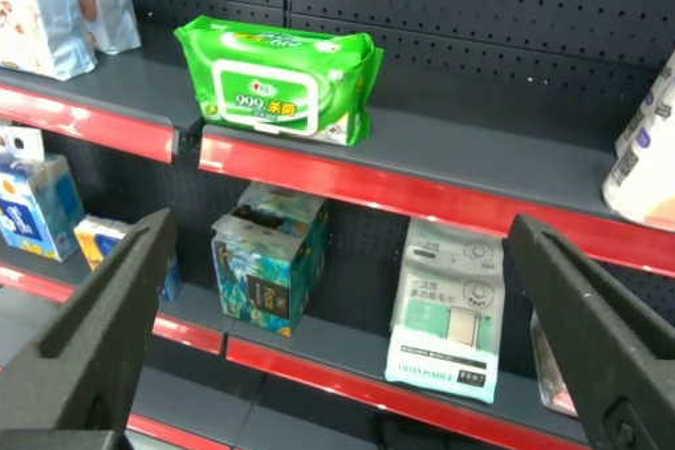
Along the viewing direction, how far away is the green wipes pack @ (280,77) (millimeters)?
423 millimeters
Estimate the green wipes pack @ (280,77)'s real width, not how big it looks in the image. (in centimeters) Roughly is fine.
11 centimeters
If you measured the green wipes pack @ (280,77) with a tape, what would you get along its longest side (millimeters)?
188 millimeters
